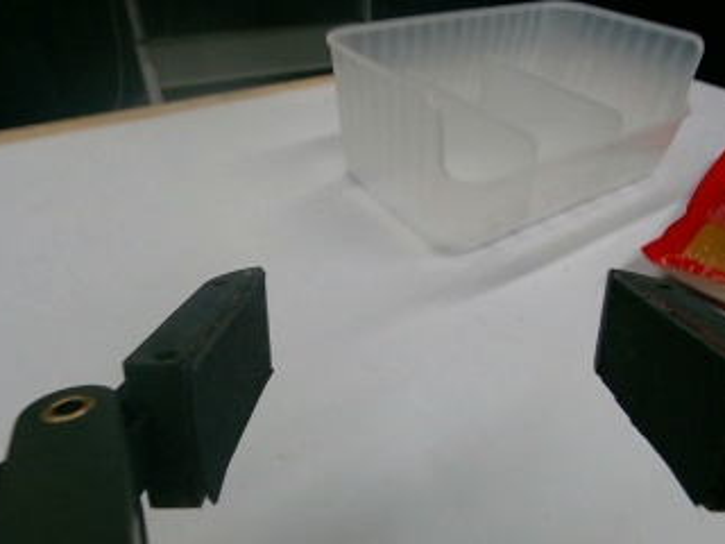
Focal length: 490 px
If you measured straight from the spot at pixel (603,250) to the spot at pixel (87,361) with a ruler, what would you get? A rough figure will do. Reply in plain English. -> The estimated distance from the spot at pixel (87,361) to the spot at pixel (603,250) is 286mm.
Camera-to-spot at pixel (504,85) range? A rough figure will do. Reply in plain English. -> As far as I can tell, the spot at pixel (504,85) is 368mm from the camera.
In this picture, how far from the camera is the spot at pixel (329,313)? A rough figure will do. Reply in plain English. -> From where the picture was taken, the spot at pixel (329,313) is about 253mm away.
Going by depth from the camera, is the spot at pixel (603,250) the nearer one relative to the spot at pixel (384,368)? -> No.
Measure the straight-line distance from the spot at pixel (329,313) to the spot at pixel (384,368). A rough figure will do. Reply in plain English. -> The spot at pixel (329,313) and the spot at pixel (384,368) sit about 44mm from each other.
